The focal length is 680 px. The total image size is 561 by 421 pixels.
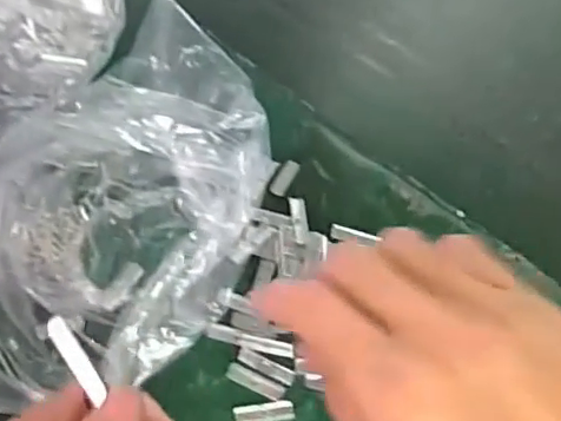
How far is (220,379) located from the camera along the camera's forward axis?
1.174ft

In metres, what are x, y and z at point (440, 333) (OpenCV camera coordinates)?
(0.045, 0.035, 0.204)

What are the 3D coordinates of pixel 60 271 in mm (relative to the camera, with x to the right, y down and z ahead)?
(-122, 34, 365)

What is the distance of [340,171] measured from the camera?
418mm

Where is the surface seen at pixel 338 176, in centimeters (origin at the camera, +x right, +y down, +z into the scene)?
(3.3, -2.0, 41.8)

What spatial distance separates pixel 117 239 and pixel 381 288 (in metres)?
0.198

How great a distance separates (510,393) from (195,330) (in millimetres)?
200

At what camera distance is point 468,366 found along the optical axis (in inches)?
7.83

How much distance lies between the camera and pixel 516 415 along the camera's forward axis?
19.4 cm

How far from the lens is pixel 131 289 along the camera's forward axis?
37.2cm

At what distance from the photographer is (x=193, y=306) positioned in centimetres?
36.7

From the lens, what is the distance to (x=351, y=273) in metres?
0.230

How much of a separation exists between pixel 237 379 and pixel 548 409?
0.192 metres

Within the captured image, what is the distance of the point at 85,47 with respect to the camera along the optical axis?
34.9cm

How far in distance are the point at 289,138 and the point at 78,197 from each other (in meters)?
0.132

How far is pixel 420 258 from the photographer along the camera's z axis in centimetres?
22.8

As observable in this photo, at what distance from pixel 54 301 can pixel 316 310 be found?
181 millimetres
